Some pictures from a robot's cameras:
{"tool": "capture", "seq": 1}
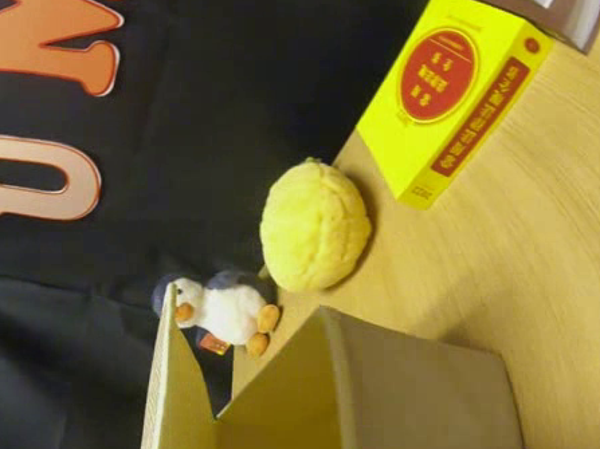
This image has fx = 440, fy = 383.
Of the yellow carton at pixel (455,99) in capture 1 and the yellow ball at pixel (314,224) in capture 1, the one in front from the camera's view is the yellow carton.
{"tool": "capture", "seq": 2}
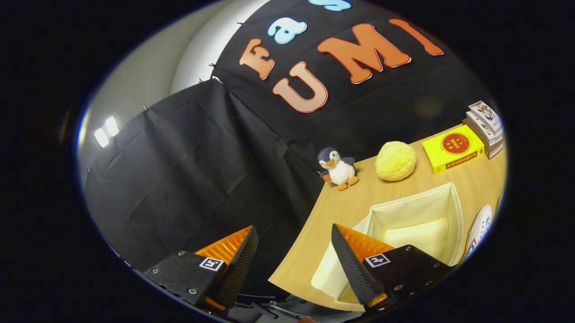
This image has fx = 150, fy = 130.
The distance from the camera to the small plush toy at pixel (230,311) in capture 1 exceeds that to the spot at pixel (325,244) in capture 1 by 19 cm.
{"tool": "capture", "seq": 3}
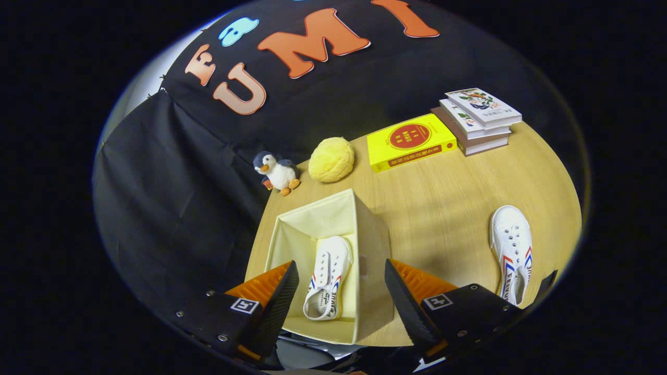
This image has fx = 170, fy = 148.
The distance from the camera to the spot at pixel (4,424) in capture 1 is 80 cm.
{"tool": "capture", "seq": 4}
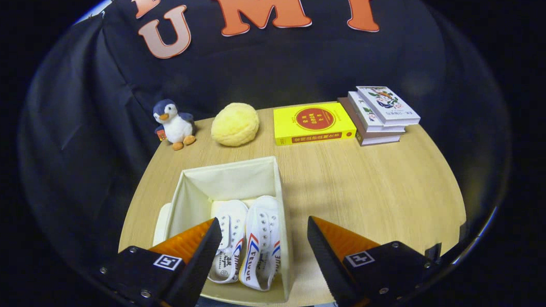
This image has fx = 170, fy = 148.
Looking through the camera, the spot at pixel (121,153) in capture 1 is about 81 cm away.
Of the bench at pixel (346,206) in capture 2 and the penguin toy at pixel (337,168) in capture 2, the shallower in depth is the bench.
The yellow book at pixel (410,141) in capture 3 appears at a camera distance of 45 cm.
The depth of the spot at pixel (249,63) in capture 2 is 72 cm.
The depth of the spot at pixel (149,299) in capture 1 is 118 cm.
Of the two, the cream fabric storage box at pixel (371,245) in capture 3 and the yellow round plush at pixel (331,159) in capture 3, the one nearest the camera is the cream fabric storage box.
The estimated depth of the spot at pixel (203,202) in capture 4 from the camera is 35 cm.
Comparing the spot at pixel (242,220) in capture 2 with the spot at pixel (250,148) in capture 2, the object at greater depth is the spot at pixel (250,148) in capture 2.
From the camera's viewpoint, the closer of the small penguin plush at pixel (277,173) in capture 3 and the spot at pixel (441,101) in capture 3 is the spot at pixel (441,101) in capture 3.
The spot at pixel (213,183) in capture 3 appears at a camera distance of 89 cm.
